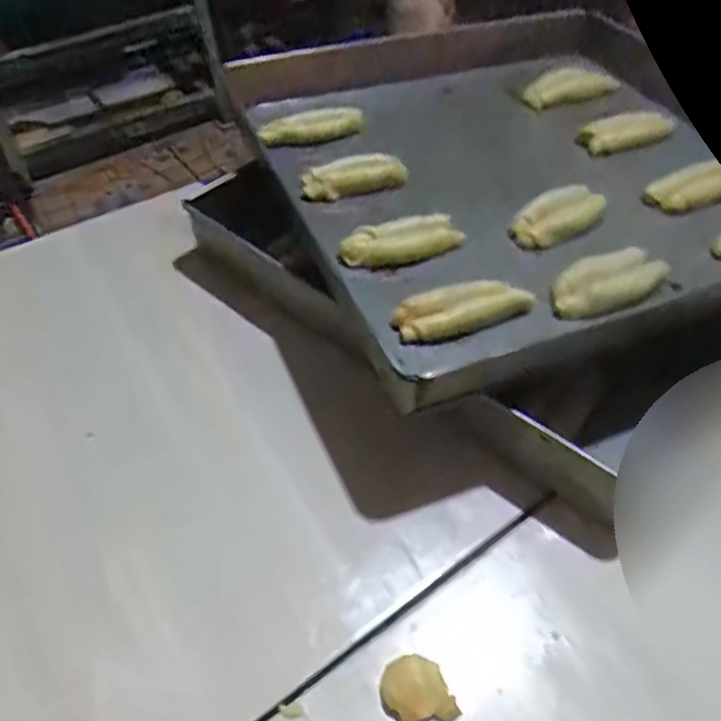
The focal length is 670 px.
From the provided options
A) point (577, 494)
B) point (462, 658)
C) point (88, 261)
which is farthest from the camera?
point (88, 261)

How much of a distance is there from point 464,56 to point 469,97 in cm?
4.4

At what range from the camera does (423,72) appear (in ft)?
2.46

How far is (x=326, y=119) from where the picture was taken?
0.67m

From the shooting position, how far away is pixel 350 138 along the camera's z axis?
717mm

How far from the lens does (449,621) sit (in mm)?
408

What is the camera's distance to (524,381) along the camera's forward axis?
0.46m

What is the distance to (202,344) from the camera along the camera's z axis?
0.65m

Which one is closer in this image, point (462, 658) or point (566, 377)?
point (462, 658)

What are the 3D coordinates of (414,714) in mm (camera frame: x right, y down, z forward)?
(30, 199, 375)

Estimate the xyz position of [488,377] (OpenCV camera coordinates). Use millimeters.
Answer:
(84, 11, 441)

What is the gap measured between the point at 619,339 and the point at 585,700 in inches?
9.10

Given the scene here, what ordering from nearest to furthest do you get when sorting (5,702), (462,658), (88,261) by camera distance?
(462,658), (5,702), (88,261)

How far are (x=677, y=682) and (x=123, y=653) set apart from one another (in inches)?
17.48

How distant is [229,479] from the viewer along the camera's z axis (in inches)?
24.18

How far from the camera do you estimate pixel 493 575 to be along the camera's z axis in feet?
1.41

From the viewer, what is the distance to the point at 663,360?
483 millimetres

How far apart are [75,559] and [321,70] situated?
21.23 inches

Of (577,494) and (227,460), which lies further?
(227,460)

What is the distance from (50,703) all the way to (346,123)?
23.80 inches

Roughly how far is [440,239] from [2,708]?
52.3 centimetres

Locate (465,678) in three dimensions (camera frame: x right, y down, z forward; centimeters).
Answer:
(6.3, 18.9, 39.7)

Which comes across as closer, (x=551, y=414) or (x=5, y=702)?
(x=551, y=414)
